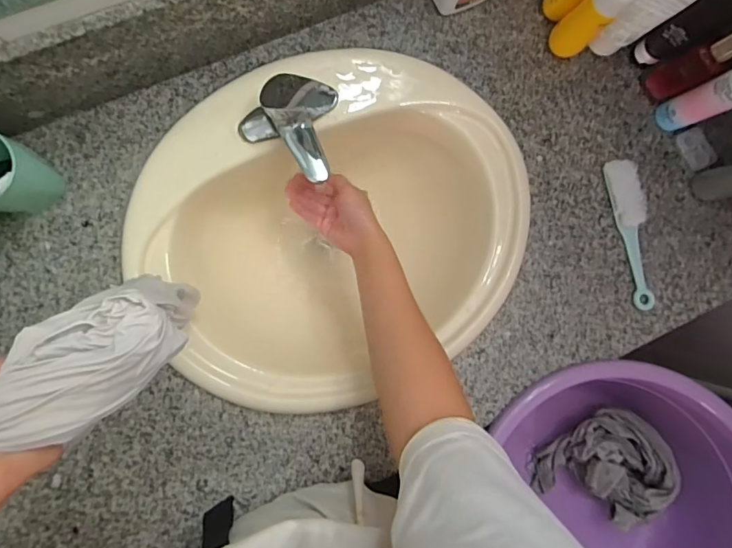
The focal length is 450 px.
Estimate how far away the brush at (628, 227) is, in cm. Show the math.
Edge pixels: (617, 159), (652, 309)
Actual size across the view: about 21.3 cm
Size in pixels = sqrt((652 - 617)^2 + (309 - 159)^2) = 154 px
Depth = focal length * actual size / size in pixels = 450 * 21.3 / 154 = 62.2 cm
